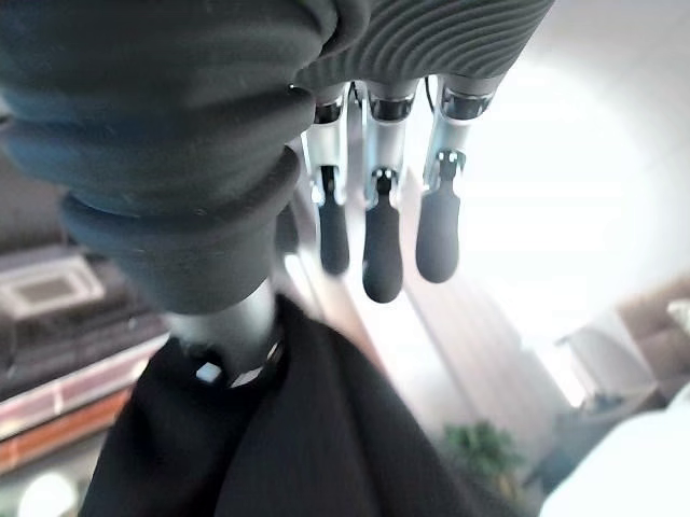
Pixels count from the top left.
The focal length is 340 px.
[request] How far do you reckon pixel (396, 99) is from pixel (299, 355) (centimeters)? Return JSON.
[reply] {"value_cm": 9.5}
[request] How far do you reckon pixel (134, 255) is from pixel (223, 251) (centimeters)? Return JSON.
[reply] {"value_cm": 1.8}
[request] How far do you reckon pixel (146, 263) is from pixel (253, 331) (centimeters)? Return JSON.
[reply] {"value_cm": 4.7}
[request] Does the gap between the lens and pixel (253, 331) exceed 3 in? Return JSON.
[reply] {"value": true}
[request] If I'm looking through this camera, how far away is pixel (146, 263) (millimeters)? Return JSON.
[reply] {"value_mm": 76}
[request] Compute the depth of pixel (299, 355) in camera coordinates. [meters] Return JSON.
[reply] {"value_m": 0.117}
